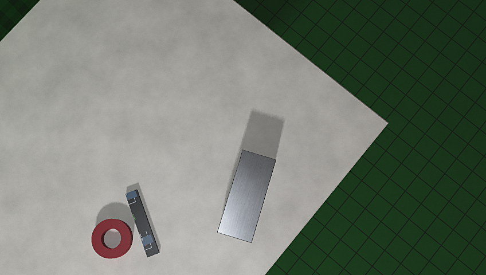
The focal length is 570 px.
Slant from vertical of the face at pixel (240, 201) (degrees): 90
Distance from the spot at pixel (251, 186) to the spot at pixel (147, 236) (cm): 19.0
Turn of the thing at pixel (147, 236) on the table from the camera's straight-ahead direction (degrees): 21
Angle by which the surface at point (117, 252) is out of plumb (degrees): 90
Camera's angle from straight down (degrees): 10
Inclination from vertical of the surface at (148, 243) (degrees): 90
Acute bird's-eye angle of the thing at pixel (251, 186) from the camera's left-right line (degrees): 73
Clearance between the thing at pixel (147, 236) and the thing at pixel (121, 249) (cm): 1.1
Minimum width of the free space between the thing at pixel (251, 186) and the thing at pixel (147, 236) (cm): 10.0
